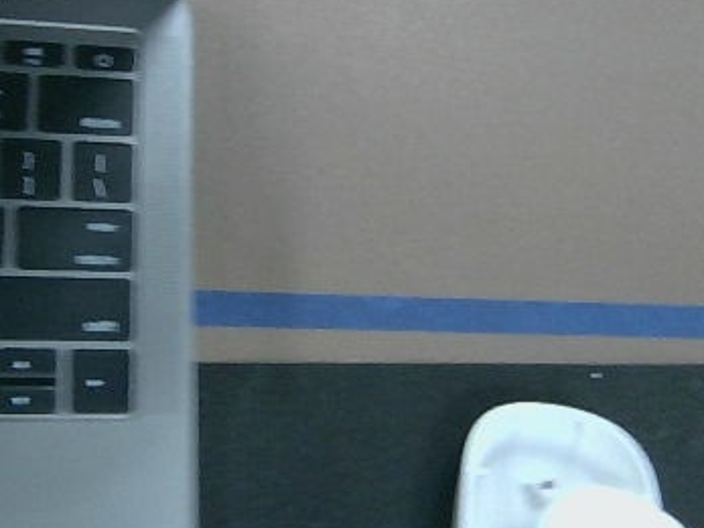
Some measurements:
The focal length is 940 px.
camera range to pixel 228,474 (cm):
26
pixel 514,7 range from camera (cm):
29
pixel 118,104 camera range (cm):
25
pixel 441,100 to pixel 514,7 straight line (cm):
4
pixel 94,169 depth value (cm):
25
estimated depth of pixel 63,220 (cm):
25
pixel 49,59 camera depth (cm):
25
lens-to-pixel 441,100 distance (cm):
28
